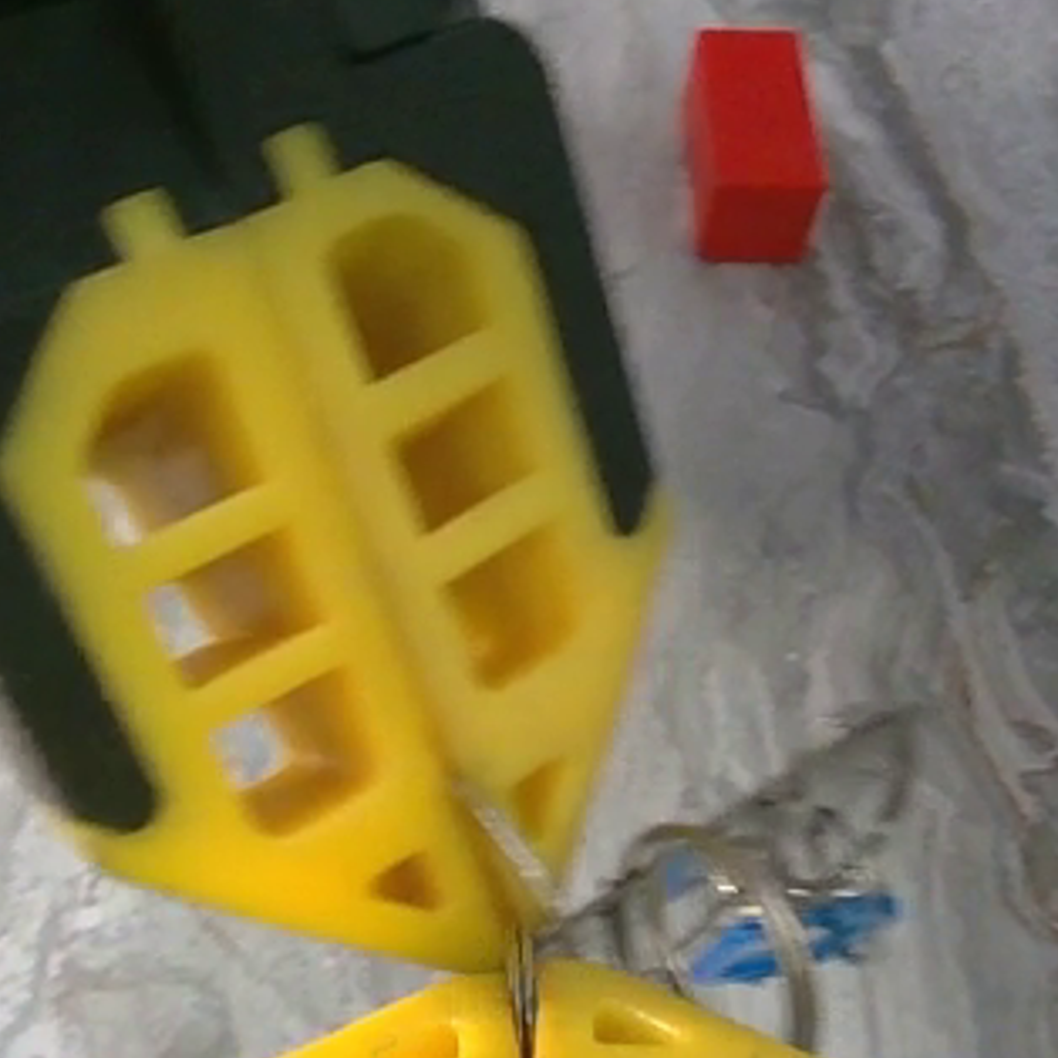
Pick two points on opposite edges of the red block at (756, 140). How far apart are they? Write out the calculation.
Actual span ≈ 6.5 cm
Edge pixels: (756, 28), (756, 261)
Span in pixels = 261 − 28 = 233 px
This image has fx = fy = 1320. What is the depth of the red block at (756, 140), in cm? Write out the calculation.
Depth = focal length × actual span / span in pixels = 1320 × 6.5 / 233 = 36.8 cm
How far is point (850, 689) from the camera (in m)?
0.298
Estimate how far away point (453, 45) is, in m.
0.087
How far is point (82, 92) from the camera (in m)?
0.079
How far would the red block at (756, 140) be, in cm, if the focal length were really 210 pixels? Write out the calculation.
Depth = focal length × actual span / span in pixels = 210 × 6.5 / 233 = 5.9 cm
